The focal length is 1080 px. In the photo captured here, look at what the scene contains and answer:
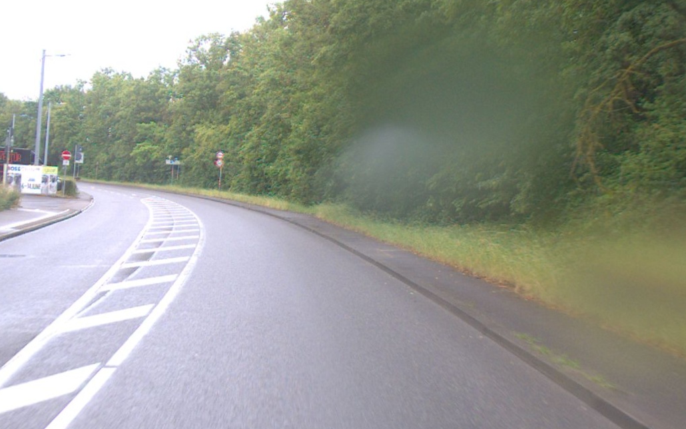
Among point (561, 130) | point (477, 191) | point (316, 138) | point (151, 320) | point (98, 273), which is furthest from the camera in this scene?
point (316, 138)

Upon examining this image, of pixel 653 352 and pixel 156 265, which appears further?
pixel 156 265

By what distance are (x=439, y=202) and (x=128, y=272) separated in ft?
60.3

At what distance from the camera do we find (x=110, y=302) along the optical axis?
46.8 feet

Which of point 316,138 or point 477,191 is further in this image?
point 316,138

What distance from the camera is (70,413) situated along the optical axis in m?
7.30

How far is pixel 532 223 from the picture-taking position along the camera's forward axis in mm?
27785

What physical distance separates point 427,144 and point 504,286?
1836 cm

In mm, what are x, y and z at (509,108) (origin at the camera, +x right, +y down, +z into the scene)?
(4085, -2476, 26284)

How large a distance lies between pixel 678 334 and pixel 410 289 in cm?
661

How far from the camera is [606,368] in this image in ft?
29.1

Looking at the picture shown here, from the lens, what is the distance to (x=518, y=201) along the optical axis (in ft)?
89.1

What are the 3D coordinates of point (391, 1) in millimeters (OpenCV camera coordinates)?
(1693, -7038, 37219)

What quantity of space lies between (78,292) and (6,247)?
10495 millimetres

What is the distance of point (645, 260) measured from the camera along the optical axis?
19164 millimetres

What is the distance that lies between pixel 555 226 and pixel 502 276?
936 centimetres

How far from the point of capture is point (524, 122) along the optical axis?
26.3 m

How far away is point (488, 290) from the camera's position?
51.6ft

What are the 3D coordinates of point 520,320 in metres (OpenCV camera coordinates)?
(2.03, 1.15, 12.37)

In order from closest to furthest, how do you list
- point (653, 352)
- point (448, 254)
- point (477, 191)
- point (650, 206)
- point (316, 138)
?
point (653, 352), point (650, 206), point (448, 254), point (477, 191), point (316, 138)

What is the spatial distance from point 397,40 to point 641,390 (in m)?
30.4

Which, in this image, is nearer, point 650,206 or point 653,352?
point 653,352

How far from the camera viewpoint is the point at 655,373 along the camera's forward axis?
875 cm
